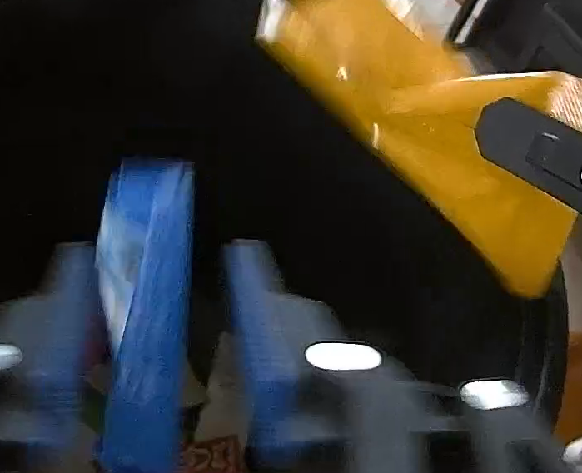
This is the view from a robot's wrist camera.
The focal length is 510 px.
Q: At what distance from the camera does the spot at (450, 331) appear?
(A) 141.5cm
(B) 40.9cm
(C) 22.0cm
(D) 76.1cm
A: (C)
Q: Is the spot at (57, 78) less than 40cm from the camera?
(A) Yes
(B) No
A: (A)
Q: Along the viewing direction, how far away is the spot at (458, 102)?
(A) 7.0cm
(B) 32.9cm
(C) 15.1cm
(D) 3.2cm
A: (C)
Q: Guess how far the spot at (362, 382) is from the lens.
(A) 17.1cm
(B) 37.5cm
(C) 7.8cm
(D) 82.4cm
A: (C)
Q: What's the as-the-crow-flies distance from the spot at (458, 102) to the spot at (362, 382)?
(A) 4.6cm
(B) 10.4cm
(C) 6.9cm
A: (B)
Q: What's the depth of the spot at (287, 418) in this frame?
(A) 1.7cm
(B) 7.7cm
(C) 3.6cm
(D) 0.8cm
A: (B)
